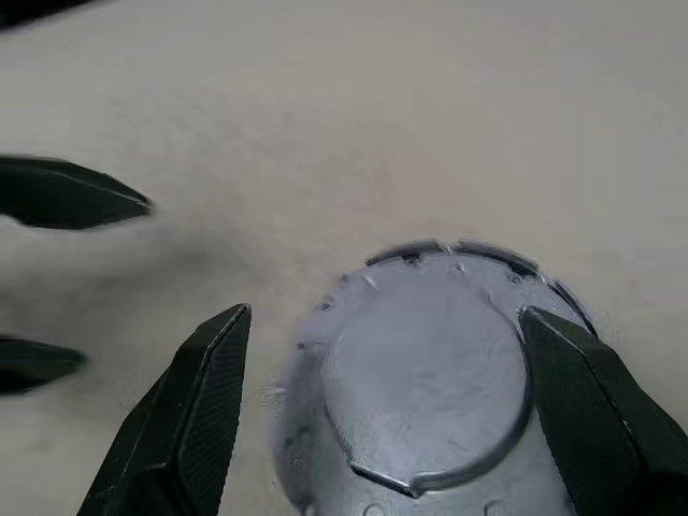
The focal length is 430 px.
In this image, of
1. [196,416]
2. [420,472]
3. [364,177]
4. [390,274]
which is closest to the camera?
[196,416]

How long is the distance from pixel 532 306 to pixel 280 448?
70mm

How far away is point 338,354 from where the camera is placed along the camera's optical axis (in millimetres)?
109

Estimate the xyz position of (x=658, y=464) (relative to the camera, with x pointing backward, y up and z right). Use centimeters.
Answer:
(-6.0, -3.0, 4.5)

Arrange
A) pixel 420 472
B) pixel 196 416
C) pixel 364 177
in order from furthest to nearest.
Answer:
pixel 364 177 → pixel 420 472 → pixel 196 416

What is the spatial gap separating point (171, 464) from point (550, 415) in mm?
72

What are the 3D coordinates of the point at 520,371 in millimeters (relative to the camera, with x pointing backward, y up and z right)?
(-97, -26, 41)

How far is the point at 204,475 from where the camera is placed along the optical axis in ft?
0.222

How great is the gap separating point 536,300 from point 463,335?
0.024 m

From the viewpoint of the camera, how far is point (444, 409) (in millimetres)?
93

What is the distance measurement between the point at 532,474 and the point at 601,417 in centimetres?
2.4

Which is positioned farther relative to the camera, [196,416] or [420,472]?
[420,472]

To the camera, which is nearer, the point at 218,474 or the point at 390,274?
the point at 218,474

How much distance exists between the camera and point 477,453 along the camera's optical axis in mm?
87

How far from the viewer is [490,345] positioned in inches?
3.97

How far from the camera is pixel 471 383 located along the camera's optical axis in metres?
0.096

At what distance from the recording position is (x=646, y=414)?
0.219 ft

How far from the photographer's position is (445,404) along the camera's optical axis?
94mm

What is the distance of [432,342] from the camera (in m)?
0.104

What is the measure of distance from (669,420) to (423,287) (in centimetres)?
5.8

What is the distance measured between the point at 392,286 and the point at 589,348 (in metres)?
0.050

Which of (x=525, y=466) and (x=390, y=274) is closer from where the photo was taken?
(x=525, y=466)

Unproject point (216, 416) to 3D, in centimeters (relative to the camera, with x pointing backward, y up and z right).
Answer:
(-7.5, -2.8, -2.2)
